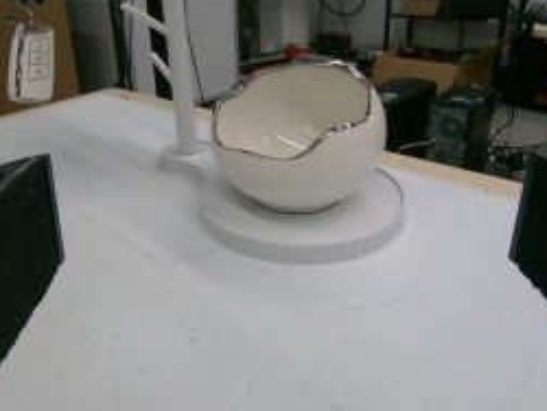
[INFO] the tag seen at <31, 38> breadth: 35 mm
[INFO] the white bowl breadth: 121 mm
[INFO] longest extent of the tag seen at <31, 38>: 65 mm
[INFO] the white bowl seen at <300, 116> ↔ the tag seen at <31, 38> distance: 235 mm
